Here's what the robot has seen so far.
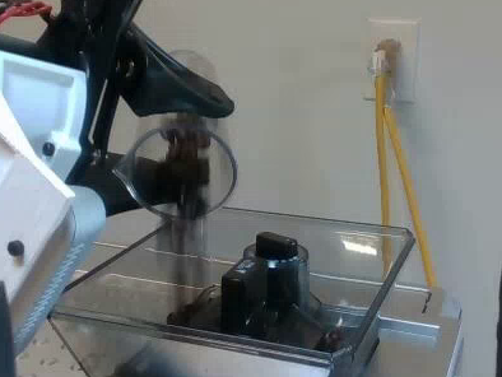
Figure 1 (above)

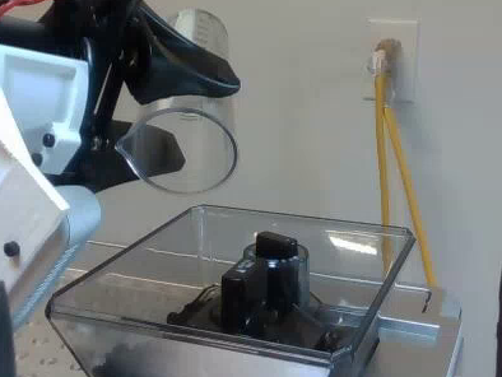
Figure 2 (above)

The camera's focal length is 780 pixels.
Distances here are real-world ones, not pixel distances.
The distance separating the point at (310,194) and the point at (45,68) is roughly 92 cm.
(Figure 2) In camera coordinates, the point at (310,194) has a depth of 122 cm.
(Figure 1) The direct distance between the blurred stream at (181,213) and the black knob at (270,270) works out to 6 cm.
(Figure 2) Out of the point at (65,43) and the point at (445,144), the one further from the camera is the point at (445,144).
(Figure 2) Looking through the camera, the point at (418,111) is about 113 cm away.
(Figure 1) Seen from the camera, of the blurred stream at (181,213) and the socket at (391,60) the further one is the socket.
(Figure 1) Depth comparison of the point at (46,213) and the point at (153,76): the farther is the point at (153,76).
